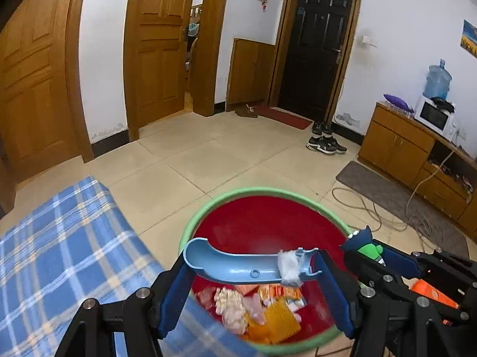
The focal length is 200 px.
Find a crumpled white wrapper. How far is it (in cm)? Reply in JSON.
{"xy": [289, 267], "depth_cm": 11.1}
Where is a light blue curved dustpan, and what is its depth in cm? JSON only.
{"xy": [232, 261], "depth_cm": 11.3}
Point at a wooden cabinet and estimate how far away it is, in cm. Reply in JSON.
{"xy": [425, 154], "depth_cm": 116.8}
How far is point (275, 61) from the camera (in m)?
2.170
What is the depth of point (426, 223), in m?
1.130
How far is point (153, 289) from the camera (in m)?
0.076
